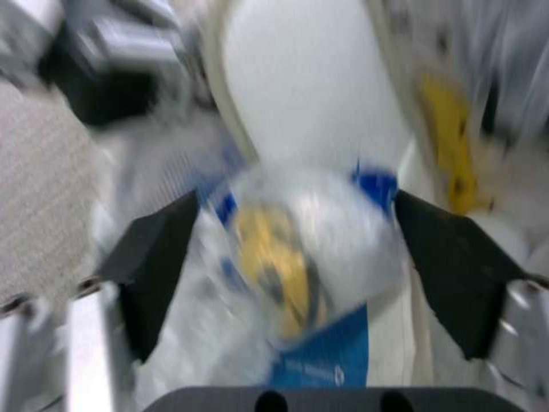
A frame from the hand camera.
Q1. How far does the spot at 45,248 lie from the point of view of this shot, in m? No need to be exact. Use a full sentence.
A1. Measured from the camera, the spot at 45,248 is 0.74 meters away.

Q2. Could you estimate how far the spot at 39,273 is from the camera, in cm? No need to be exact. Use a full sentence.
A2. The spot at 39,273 sits 71 centimeters from the camera.

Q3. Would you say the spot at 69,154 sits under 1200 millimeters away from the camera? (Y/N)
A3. Y

